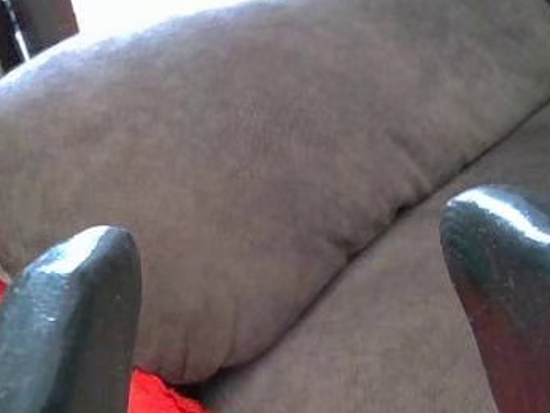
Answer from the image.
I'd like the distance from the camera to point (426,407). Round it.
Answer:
35 centimetres.
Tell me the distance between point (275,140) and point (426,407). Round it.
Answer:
19 centimetres.
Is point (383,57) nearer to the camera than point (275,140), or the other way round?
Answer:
Point (275,140).
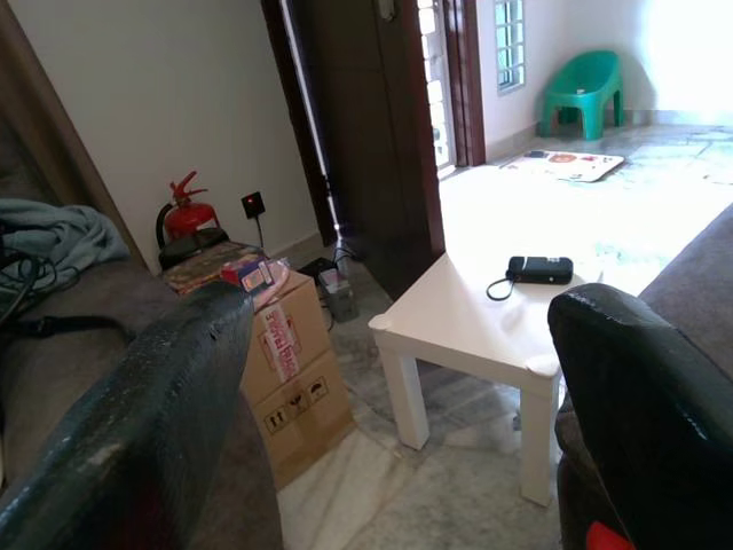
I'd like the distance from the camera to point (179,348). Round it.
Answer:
7 centimetres.
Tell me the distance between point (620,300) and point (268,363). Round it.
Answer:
90 centimetres.
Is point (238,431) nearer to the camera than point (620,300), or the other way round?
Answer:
Point (620,300).
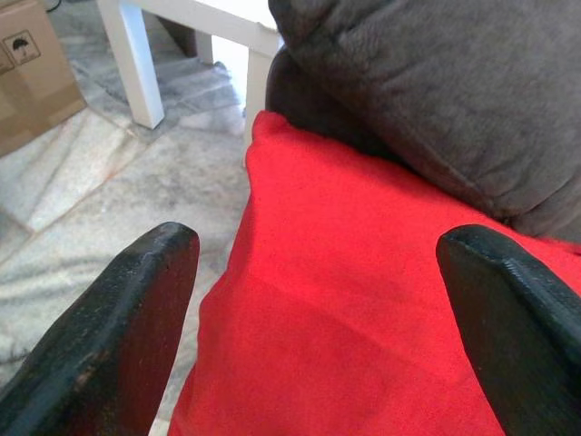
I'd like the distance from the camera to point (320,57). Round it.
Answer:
23 centimetres.
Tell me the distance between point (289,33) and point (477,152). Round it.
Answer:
14 centimetres.
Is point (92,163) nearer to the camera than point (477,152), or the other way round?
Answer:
Point (477,152).
